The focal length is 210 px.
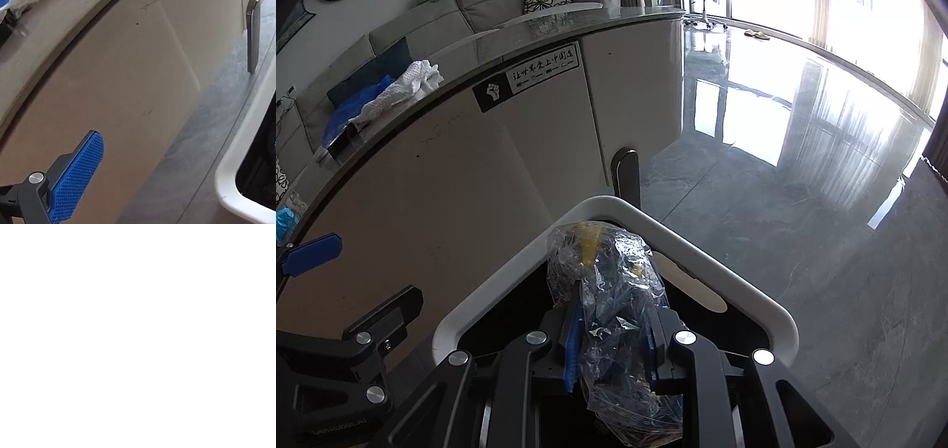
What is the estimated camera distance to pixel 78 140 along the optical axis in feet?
0.59

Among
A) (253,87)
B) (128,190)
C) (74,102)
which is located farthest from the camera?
(253,87)

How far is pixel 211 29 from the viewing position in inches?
10.18

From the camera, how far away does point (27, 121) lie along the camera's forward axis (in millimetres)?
136

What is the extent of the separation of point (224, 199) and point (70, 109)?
0.14 meters

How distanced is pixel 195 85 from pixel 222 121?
22.2 centimetres

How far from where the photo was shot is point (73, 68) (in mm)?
145

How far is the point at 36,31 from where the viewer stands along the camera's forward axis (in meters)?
0.15

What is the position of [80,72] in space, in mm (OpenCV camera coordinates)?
(-43, -27, 152)

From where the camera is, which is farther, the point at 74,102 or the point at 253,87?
the point at 253,87

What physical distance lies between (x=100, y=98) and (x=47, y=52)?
6.2cm

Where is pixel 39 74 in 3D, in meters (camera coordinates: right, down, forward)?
(-0.066, -0.021, 0.129)

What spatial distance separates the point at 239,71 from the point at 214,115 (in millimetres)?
138

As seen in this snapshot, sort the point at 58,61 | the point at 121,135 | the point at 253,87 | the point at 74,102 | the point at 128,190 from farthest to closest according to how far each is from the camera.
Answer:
1. the point at 253,87
2. the point at 128,190
3. the point at 121,135
4. the point at 74,102
5. the point at 58,61

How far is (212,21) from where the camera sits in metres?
0.25

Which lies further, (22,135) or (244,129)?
(244,129)

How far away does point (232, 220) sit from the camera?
380 millimetres

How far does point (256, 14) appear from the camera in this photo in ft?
1.07

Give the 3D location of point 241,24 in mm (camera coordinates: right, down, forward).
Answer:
(178, -153, 322)

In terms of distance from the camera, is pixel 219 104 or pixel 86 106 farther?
pixel 219 104

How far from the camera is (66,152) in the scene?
0.17 metres

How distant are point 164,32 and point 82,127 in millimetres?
116

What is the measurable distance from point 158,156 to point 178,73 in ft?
0.42
